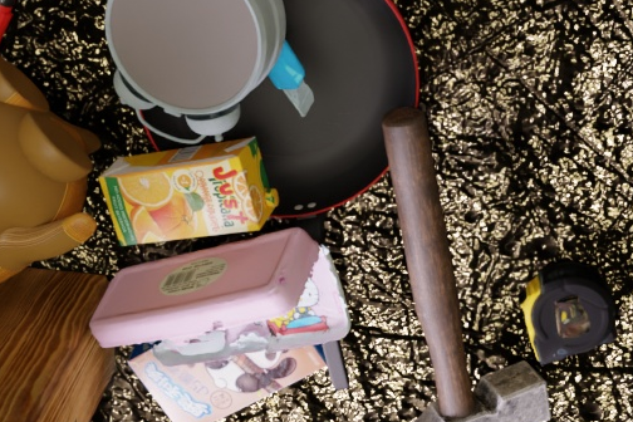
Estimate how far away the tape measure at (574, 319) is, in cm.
90.2
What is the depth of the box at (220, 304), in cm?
88.7
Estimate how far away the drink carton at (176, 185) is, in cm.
86.0
